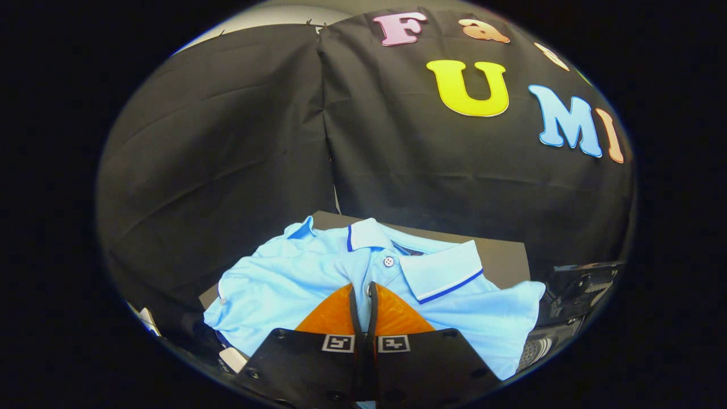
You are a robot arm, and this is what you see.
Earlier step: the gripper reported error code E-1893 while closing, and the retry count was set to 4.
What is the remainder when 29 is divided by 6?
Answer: The remainder is 5, because 6 times 4 is 24 and 29 minus 24 is 5.
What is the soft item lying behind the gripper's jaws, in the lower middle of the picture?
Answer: A light blue polo shirt
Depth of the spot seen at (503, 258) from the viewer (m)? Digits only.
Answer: 0.196
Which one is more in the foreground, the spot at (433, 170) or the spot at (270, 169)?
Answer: spot at (270, 169)
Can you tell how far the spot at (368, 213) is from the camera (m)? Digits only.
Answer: 0.895
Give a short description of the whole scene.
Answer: A wide-angle view shows a gripper with orange fingers in front of a light blue garment with a collar. Behind it hangs black cloth, with colourful letters fixed to it at the upper right.
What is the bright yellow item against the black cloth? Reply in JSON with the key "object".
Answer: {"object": "letter U"}
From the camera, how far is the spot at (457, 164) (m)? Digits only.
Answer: 0.649
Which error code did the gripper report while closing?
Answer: E-1893
